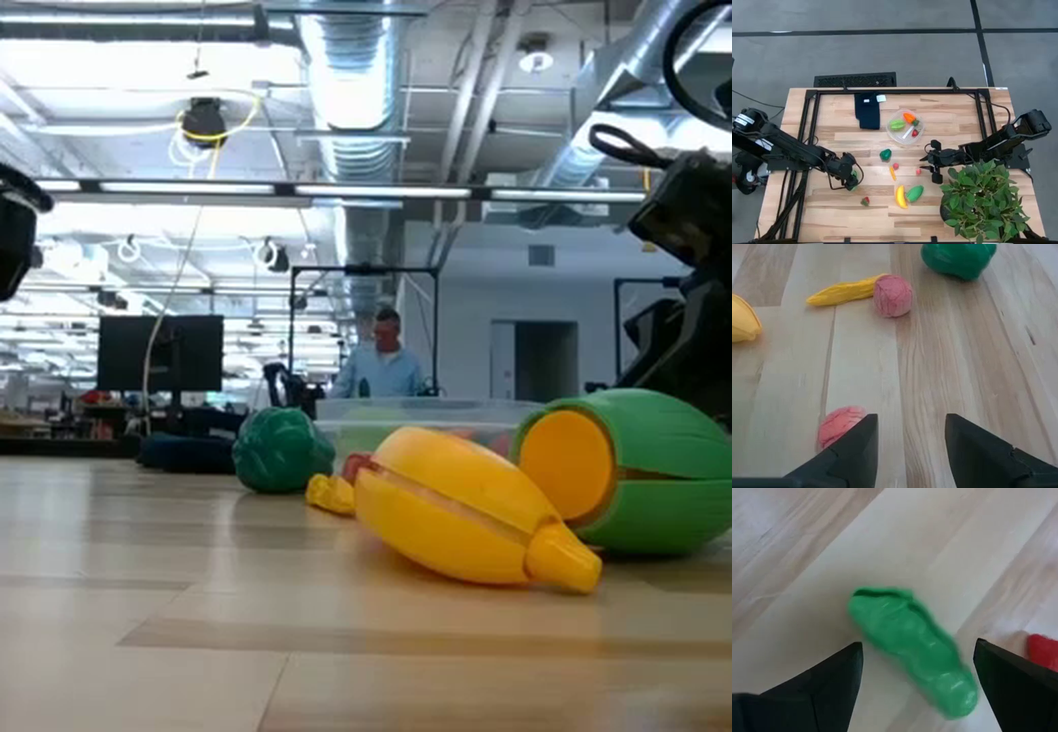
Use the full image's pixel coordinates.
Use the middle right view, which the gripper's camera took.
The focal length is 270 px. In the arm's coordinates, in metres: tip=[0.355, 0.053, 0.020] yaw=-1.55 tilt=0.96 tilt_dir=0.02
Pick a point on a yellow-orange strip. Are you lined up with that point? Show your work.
Yellow-orange strip: pixel (843, 290)
Going straight down, the gripper lands at: (908, 454)
Gap right in the image ≈ -0.044 m
Gap up in the image ≈ 0.120 m
Image right, in the arm's axes = (cos(yaw), sin(yaw)) = (cos(-1.55), sin(-1.55)) = (0.021, -1.000)
Image up, in the arm's axes = (-sin(yaw), cos(yaw)) = (1.000, 0.021)
Move = gap right * image right + gap up * image up = -0.044 * (0.021, -1.000) + 0.120 * (1.000, 0.021) = (0.119, 0.047) m
Goal = tip + move = (0.355, 0.053) + (0.119, 0.047) = (0.474, 0.100) m
Distance to move = sqrt(0.119^2 + 0.047^2) = 0.128 m
Lined up (within 0.02 m)? 0.128 >= 0.02, so no
